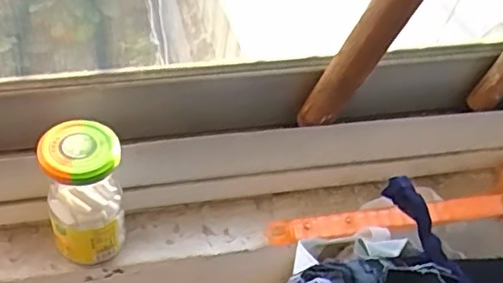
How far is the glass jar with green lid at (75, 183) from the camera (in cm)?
48.1
